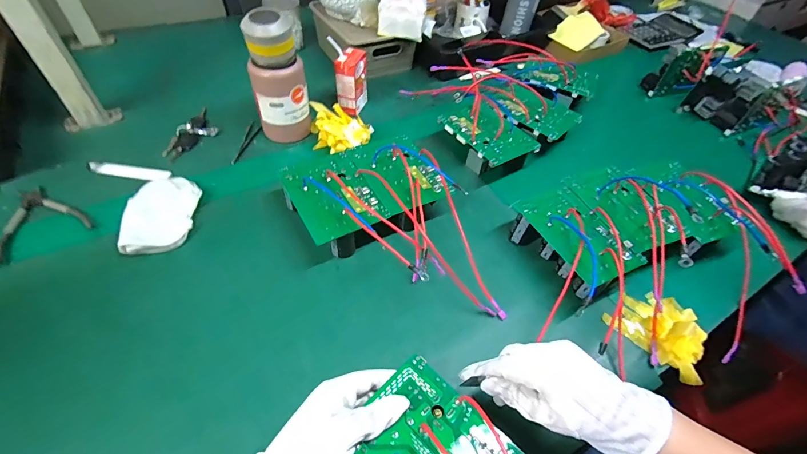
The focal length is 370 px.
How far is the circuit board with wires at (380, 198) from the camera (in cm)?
51.5
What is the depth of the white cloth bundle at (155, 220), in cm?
52.9
